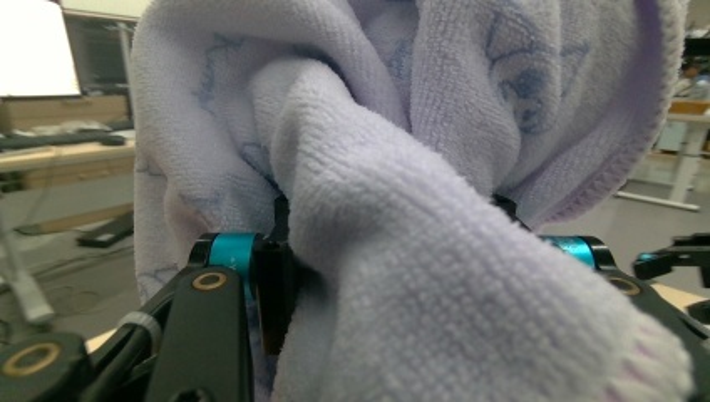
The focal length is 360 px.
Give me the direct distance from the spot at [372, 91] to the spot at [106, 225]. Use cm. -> Approximately 243.1 cm.
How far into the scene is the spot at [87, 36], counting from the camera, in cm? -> Somewhere near 147.0 cm.
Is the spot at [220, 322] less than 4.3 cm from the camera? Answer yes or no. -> No.
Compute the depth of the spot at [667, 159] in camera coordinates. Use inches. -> It's roughly 146.6 in from the lens.
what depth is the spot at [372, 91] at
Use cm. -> The camera is 9.8 cm from the spot at [372, 91].
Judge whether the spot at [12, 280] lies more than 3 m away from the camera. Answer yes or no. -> No.
